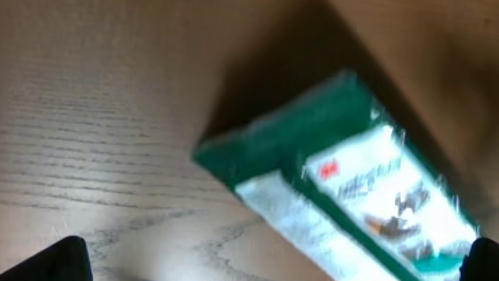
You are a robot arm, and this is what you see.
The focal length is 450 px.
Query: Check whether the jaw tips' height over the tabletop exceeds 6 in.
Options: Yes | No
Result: Yes
